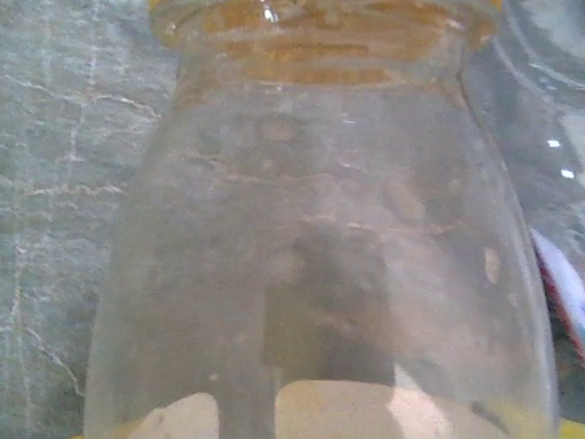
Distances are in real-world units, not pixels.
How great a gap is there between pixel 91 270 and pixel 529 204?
0.102 meters

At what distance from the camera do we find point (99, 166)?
10.9 centimetres

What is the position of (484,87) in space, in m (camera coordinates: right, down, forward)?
(0.045, -0.031, 0.123)

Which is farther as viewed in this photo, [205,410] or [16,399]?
[16,399]

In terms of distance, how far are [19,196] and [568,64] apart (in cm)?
12.8

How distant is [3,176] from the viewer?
10.6 centimetres

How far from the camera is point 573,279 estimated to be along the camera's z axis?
0.124 m

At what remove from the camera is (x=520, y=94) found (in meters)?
0.125

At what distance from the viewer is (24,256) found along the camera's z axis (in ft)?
0.352

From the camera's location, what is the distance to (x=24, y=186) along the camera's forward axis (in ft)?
0.350

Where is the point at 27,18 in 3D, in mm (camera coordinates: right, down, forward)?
(-52, -39, 106)

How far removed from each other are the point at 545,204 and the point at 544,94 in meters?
0.027

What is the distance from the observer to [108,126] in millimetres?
109

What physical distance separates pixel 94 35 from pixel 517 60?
0.311 ft

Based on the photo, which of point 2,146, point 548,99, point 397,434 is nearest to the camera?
point 397,434

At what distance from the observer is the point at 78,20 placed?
0.353 feet

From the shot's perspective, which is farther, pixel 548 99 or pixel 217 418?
pixel 548 99
